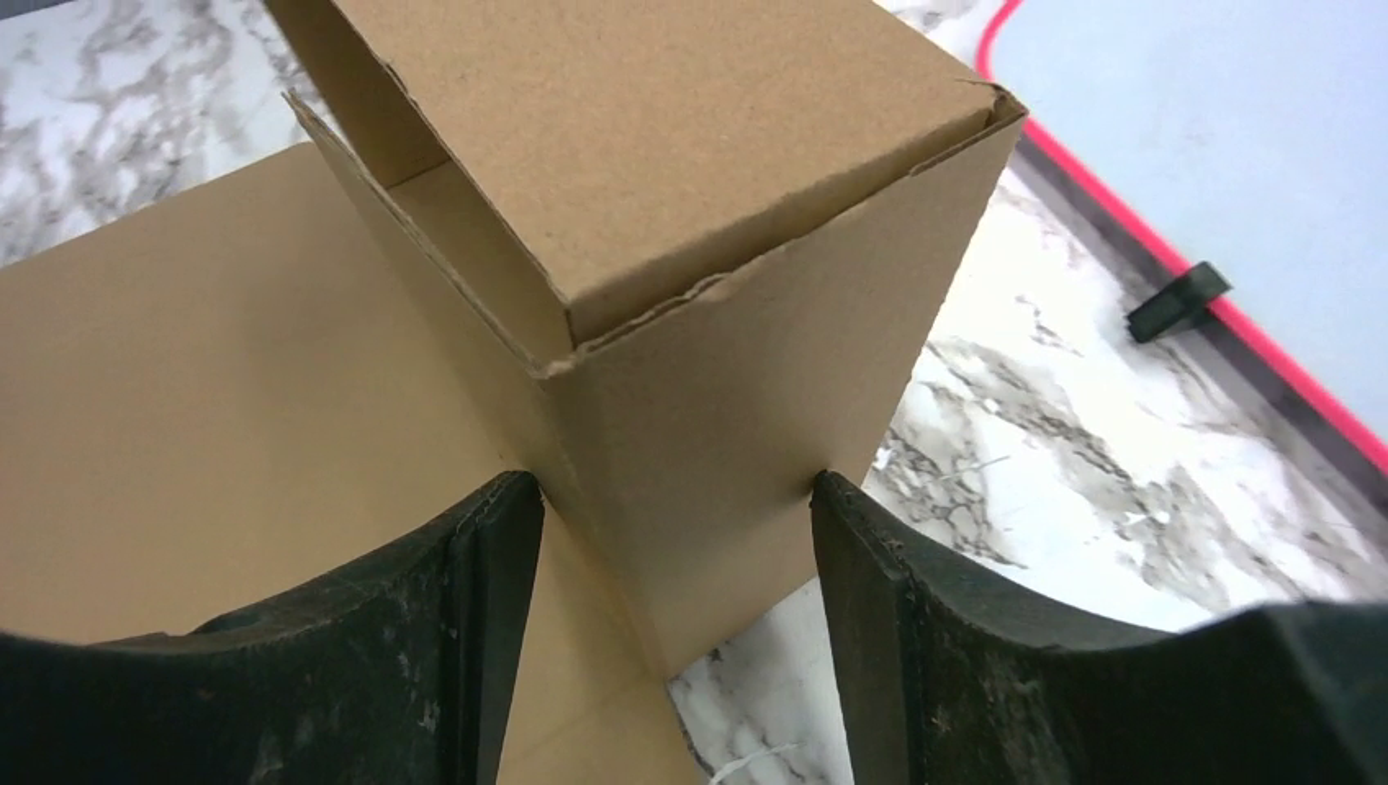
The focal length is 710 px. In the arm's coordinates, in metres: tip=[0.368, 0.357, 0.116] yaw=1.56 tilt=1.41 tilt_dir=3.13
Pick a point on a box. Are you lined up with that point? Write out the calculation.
Box: pixel (666, 183)
Where the gripper would land, going straight down: (673, 486)
Error right in the image: about 0.006 m
Error up in the image: about -0.001 m
Image right, in the arm's axes = (cos(yaw), sin(yaw)) = (cos(1.56), sin(1.56)) = (0.011, 1.000)
Image up, in the arm's axes = (-sin(yaw), cos(yaw)) = (-1.000, 0.011)
Move = error right * image right + error up * image up = 0.006 * (0.011, 1.000) + (-0.001) * (-1.000, 0.011) = (0.001, 0.006) m
Target = tip + move = (0.368, 0.357) + (0.001, 0.006) = (0.369, 0.363) m
Length of the move = sqrt(0.001^2 + 0.006^2) = 0.006 m
Lined up (within 0.02 m)? 0.006 < 0.02, so yes
